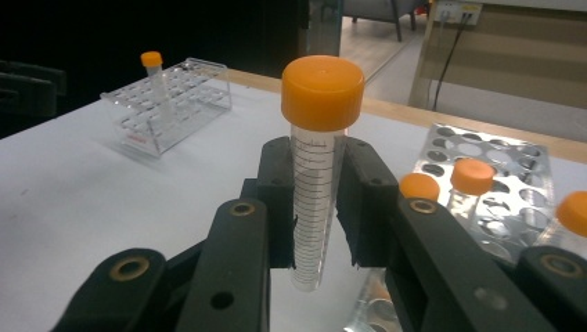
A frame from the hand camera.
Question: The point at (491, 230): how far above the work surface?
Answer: 7.3 cm

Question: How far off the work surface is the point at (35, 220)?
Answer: 0.0 cm

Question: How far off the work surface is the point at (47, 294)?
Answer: 0.0 cm

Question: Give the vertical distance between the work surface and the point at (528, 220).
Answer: 7.3 cm

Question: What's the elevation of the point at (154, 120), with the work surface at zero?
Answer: 4.5 cm

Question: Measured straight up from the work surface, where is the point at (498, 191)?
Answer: 7.4 cm

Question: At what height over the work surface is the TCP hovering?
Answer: 15.5 cm

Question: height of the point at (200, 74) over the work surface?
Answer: 6.8 cm

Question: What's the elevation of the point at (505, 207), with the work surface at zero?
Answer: 7.4 cm

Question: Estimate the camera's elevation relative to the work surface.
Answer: 22.9 cm

